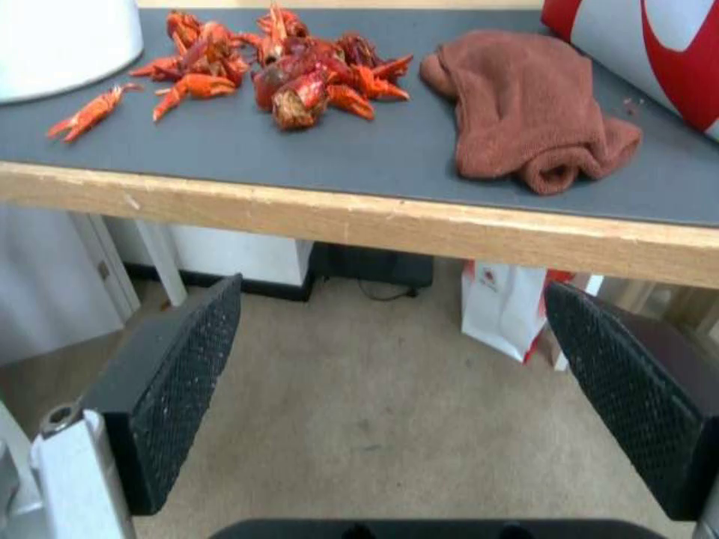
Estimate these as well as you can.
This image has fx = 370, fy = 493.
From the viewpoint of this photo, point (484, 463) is 92.4 cm away.
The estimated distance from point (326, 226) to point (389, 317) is 97.7 cm.
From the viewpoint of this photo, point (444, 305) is 120.9 cm away.
